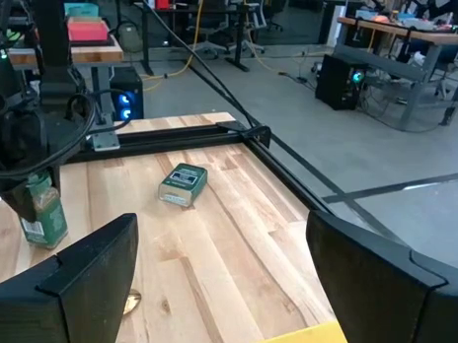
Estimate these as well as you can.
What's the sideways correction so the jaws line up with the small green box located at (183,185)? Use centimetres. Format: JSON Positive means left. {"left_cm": 3.9}
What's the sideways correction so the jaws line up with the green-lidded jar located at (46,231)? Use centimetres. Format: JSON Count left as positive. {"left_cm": 21.2}
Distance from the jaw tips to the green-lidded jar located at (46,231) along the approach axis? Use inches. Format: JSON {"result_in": 10.7}
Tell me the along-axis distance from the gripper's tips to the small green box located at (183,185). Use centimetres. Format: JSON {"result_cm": 39.8}
